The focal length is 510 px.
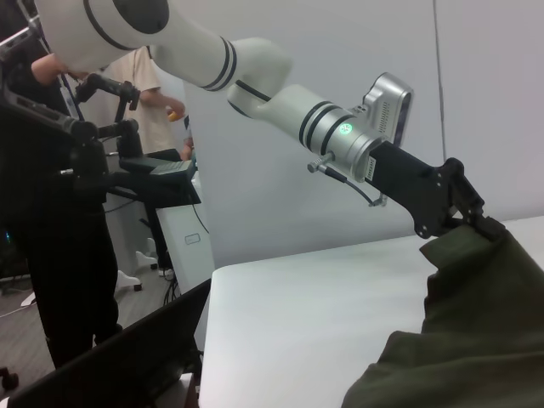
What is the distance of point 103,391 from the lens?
2.314ft

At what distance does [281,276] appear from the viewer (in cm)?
75.4

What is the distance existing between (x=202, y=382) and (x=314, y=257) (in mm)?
376

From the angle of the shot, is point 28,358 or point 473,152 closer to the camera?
point 473,152

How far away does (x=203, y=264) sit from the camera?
5.407 ft

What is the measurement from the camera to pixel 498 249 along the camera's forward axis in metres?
0.414

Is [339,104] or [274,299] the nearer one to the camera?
[274,299]

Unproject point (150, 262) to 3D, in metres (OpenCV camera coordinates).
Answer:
(-0.775, 0.345, 3.186)

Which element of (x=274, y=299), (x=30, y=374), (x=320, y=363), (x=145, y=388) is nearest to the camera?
(x=320, y=363)

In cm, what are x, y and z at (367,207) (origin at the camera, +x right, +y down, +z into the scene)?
(15.3, 0.2, 86.7)

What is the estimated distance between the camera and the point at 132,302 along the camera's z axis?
2.694m

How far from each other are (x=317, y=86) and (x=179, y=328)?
0.450 meters

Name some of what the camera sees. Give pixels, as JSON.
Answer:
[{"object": "person", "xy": [51, 212]}, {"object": "black equipment stand", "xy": [128, 162]}, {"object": "sleeve fabric", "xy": [476, 297]}]

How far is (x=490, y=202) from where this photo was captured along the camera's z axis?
879mm

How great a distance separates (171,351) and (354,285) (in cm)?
34.4

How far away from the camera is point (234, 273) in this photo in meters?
0.800

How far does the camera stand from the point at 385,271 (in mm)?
705

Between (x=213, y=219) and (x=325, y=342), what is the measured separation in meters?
0.387
